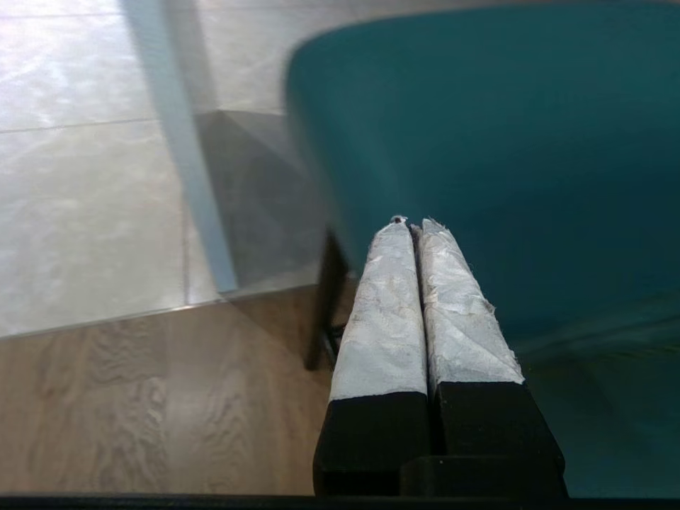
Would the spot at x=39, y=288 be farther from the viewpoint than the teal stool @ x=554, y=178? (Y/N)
Y
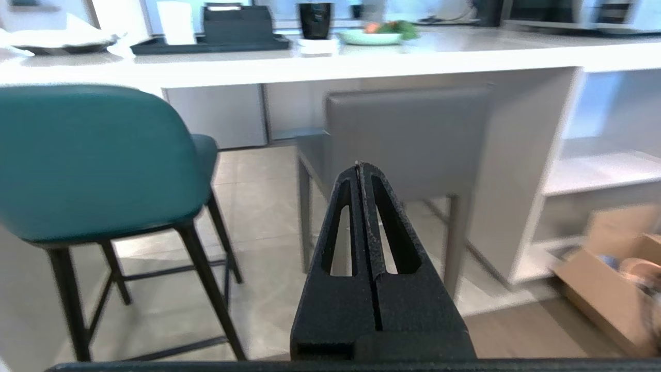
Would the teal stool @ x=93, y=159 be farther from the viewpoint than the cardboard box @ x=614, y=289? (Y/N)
N
